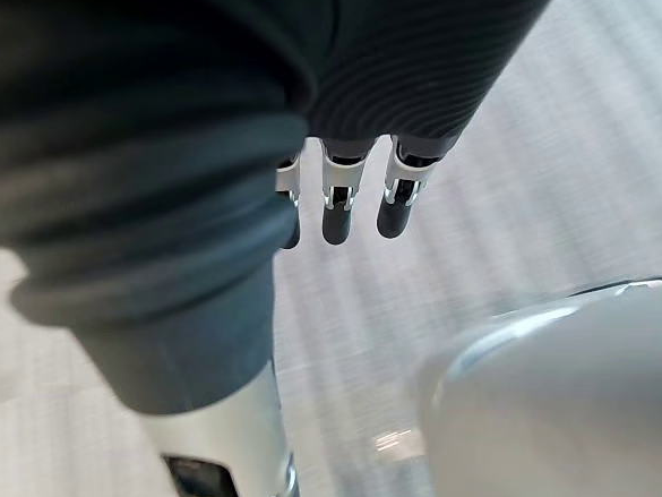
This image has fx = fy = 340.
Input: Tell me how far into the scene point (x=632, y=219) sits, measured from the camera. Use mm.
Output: It's about 506 mm away.
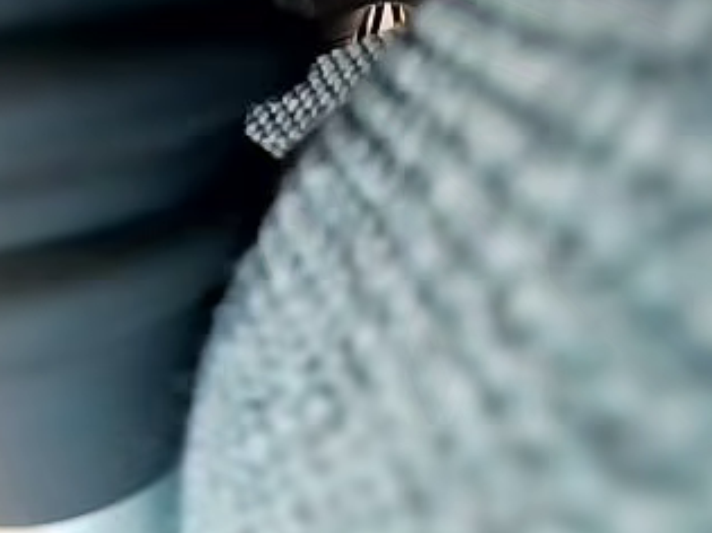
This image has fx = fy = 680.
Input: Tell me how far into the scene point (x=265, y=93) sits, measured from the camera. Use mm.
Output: It's about 60 mm away.
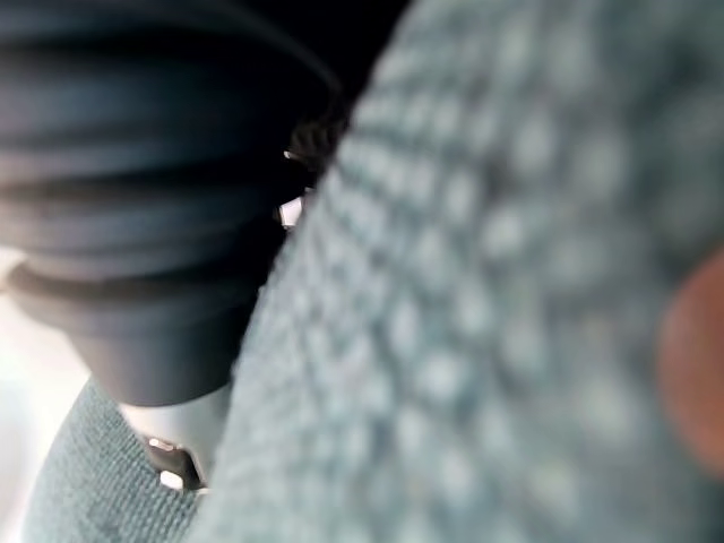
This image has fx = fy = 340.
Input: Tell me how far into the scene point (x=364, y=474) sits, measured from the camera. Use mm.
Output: It's about 65 mm away.
